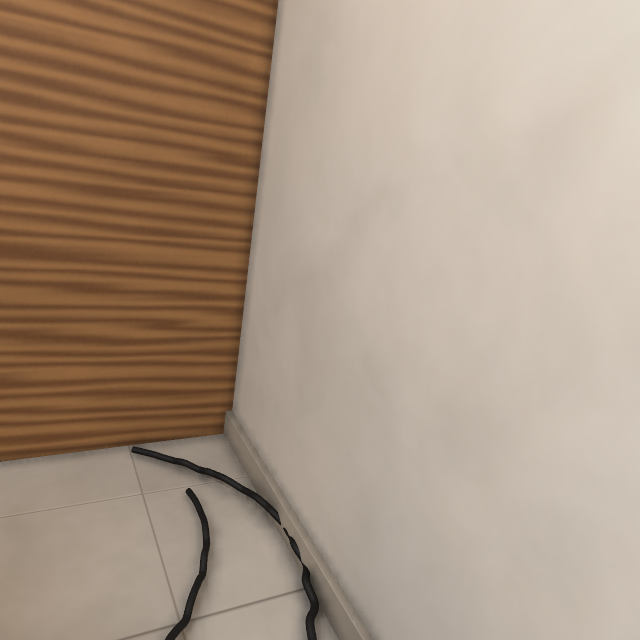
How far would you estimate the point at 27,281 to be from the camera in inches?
51.86

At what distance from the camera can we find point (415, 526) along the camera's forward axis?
2.993ft

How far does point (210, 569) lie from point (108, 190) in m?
0.89

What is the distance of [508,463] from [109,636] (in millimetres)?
815

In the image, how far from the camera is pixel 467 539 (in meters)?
0.80

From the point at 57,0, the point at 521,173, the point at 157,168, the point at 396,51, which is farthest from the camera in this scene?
the point at 157,168

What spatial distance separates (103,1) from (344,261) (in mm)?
752

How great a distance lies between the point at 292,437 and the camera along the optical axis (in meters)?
1.33

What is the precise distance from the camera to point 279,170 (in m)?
1.35

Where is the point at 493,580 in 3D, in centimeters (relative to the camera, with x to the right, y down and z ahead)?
(23.5, 35.3, 76.1)

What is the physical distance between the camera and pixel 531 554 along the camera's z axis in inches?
27.65

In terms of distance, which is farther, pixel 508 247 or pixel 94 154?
pixel 94 154

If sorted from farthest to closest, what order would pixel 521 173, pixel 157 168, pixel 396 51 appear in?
pixel 157 168 → pixel 396 51 → pixel 521 173

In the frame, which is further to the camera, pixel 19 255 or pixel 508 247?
pixel 19 255

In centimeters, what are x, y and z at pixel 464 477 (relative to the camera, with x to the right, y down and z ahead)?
(20.7, 22.6, 80.6)

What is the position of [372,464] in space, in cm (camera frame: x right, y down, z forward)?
(9.5, 26.2, 102.1)

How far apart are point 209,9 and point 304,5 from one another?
226mm

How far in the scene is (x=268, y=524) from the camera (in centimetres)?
138.7

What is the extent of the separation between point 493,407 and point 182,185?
0.97 meters

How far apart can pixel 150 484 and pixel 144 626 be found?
1.406 feet

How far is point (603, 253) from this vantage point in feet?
1.98

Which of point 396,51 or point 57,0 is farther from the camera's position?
point 57,0

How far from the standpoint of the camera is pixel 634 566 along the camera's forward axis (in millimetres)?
583
